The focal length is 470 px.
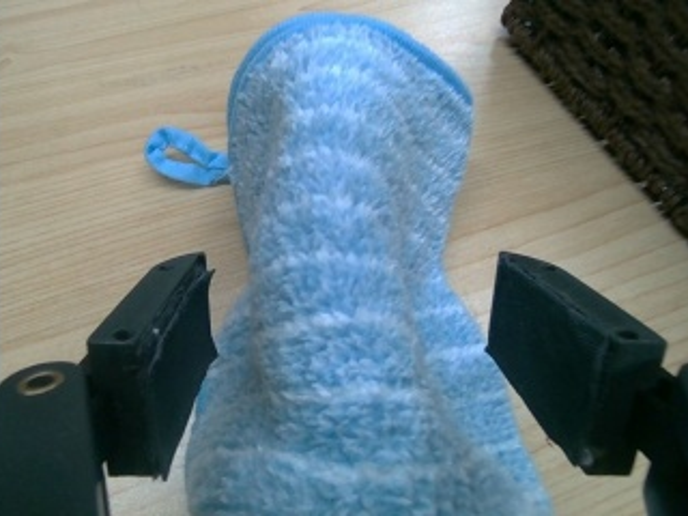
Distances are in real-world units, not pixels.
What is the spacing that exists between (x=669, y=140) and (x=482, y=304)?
9.4cm

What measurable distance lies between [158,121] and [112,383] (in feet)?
0.559

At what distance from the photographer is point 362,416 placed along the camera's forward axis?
73 millimetres

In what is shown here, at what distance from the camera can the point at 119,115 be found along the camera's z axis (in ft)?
0.678

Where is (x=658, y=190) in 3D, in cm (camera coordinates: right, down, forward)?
(12.2, -2.7, 19.3)

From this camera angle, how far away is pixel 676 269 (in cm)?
18.3

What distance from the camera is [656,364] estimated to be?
7.1 cm

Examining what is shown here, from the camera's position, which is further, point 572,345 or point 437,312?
point 437,312

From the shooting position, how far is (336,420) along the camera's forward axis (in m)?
0.072

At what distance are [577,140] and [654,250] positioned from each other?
0.189 feet

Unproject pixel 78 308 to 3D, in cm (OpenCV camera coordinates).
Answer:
(-9.6, 1.8, 16.0)

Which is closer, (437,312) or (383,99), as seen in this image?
(383,99)

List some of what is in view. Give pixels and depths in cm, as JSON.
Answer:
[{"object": "fluffy blue-and-white striped cloth", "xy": [353, 312], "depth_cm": 8.0}]

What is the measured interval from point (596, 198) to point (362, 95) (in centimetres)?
14.1

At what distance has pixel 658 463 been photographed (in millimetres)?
67

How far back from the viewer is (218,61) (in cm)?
22.7

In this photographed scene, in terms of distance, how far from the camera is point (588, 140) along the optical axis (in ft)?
0.701

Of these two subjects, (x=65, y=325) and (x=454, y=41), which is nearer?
(x=65, y=325)
